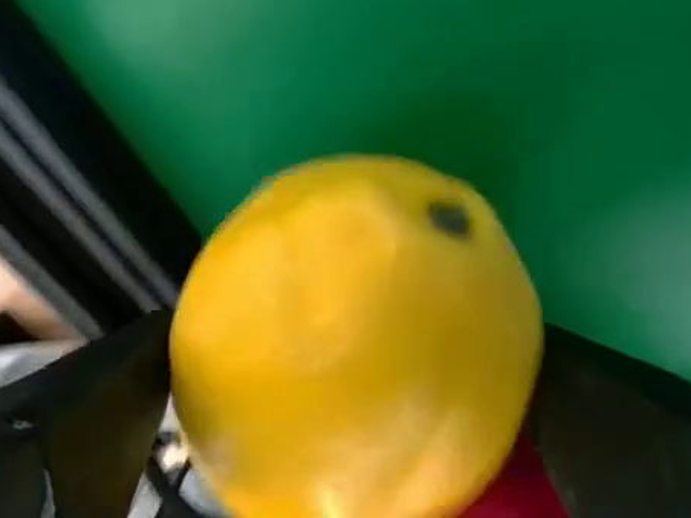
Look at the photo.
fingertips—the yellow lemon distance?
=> Something like 4.0 cm.
